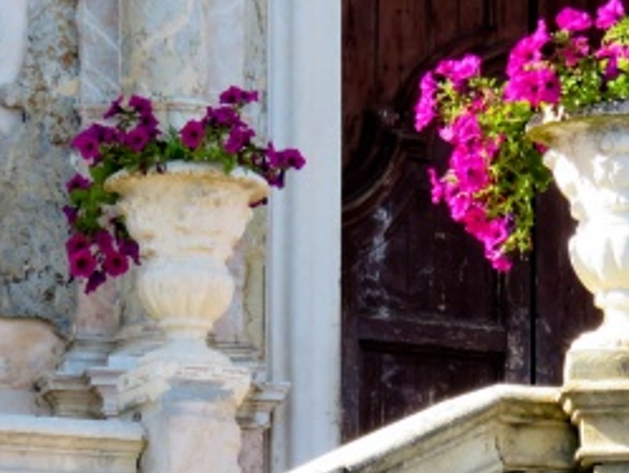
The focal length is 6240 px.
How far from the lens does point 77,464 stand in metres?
14.3

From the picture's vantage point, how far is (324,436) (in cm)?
1738

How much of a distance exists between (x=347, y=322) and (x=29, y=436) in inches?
165

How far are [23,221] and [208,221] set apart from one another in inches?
78.5

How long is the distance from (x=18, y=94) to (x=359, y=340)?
1569 mm

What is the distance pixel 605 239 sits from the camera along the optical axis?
41.5 ft

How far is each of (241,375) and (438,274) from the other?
3375mm

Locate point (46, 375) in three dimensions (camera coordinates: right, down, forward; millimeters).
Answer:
(-717, 372, 16743)

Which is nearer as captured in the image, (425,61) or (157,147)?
(157,147)

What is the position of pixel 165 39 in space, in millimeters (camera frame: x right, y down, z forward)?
(-412, -545, 17268)

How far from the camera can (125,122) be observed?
15261 mm

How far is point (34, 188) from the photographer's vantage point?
17.0 metres

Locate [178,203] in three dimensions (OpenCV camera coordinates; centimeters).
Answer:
(-33, -8, 1500)

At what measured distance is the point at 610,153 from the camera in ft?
41.5

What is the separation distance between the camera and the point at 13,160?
17013 mm

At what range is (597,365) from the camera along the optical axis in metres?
12.4

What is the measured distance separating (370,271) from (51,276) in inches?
63.9

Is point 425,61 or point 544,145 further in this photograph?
point 425,61

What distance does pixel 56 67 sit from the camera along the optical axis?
17.2 meters

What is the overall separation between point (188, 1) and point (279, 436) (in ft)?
4.05

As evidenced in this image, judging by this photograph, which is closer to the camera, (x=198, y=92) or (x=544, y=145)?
(x=544, y=145)
